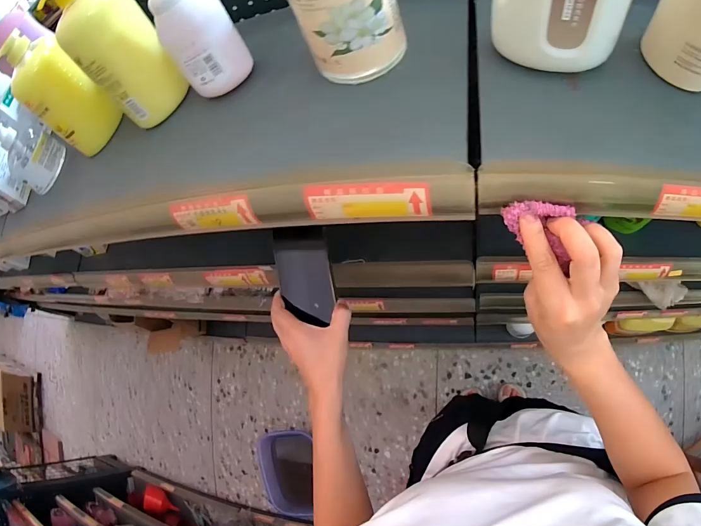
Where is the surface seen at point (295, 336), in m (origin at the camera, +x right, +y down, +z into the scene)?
(-0.068, 0.085, 0.456)

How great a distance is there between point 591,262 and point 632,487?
10.57 inches

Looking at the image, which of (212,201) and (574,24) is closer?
(574,24)

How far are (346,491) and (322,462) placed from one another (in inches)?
1.78

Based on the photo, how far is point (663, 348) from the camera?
1.14 meters

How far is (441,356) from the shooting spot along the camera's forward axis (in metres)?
1.40

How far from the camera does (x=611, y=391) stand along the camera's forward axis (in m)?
0.28

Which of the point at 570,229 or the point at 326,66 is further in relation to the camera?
the point at 326,66

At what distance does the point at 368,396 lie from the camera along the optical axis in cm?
144.3

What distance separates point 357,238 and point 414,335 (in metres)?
0.78

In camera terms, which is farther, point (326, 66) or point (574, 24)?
point (326, 66)

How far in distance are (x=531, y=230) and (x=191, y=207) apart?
0.937 feet

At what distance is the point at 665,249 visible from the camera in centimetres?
39.2

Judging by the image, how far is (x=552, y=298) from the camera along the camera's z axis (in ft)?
0.81

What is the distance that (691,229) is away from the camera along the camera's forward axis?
38.9cm

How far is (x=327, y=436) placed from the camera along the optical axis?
16.91 inches

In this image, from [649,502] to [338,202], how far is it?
0.42 metres

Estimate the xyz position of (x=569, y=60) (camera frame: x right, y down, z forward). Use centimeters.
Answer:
(15.4, -16.0, 23.4)

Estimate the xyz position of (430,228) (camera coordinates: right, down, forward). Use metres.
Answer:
(0.102, -0.044, 0.492)

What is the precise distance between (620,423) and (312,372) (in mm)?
336

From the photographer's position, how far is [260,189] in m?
0.30
